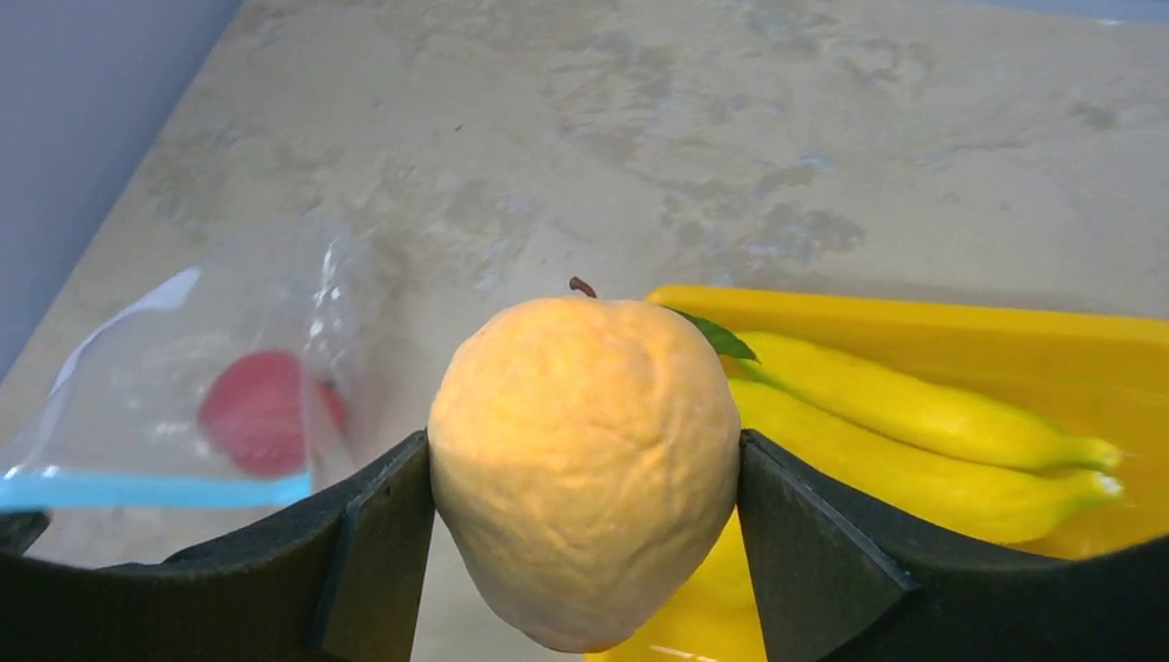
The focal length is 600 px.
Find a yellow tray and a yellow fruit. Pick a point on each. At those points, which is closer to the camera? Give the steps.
Yellow tray: at (1077, 366), depth ≈ 28.6 cm
Yellow fruit: at (582, 430), depth ≈ 11.1 cm
Compare the depths: 11.1 < 28.6
Closer: yellow fruit
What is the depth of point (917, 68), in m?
0.38
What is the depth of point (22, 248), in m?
0.50
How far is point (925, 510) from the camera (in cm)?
27.8
